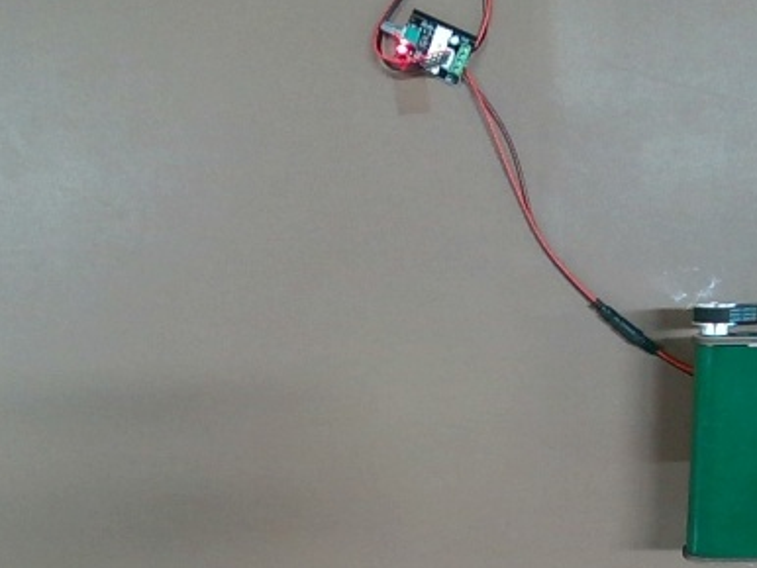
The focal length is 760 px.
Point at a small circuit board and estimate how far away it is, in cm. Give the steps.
Location: (434, 46)
Edge pixels: (385, 27), (466, 62)
Size in pixels = √((466 - 385)² + (62 - 27)²) = 88 px
True size ≈ 6.2 cm
Distance from the camera = focal length · true size / size in pixels = 760 · 6.2 / 88 = 53.5 cm
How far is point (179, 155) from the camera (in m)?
0.561
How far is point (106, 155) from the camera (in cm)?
56.4
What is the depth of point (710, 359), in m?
0.503
